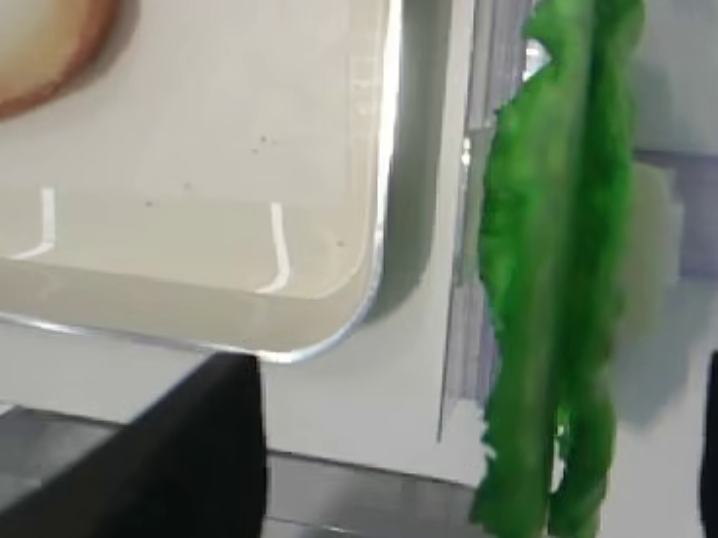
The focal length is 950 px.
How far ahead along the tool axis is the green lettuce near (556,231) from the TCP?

1.1 inches

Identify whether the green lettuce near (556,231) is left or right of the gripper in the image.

Right

